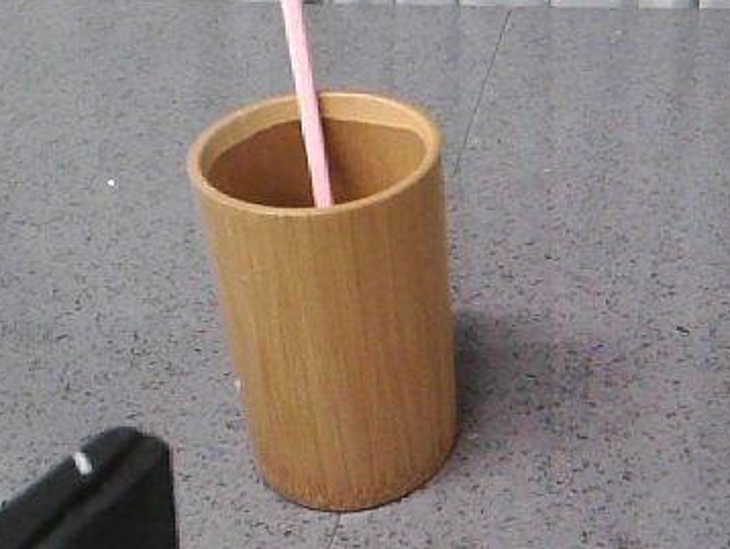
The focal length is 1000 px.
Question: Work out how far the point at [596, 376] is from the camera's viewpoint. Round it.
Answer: 41 cm

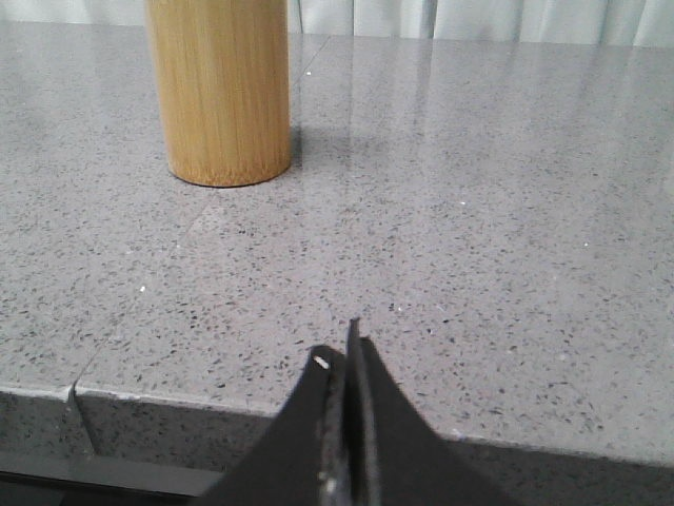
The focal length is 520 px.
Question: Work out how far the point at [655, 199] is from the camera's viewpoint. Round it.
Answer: 31 cm

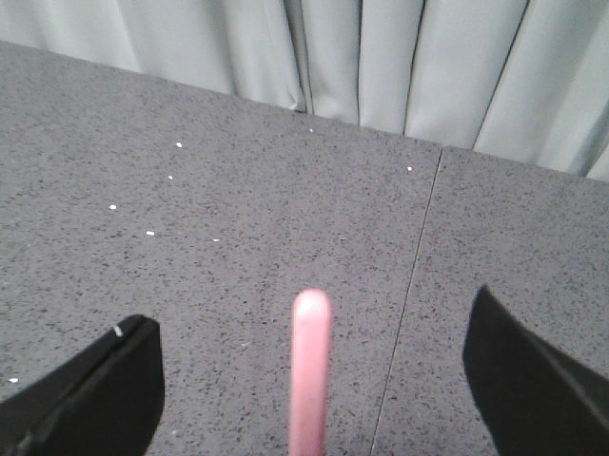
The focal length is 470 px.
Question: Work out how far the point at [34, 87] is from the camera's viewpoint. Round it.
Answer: 52 cm

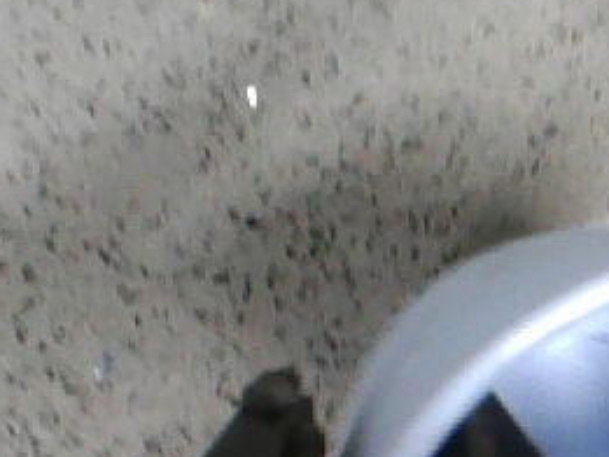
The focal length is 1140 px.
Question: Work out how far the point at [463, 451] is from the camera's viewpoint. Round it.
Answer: 10 cm

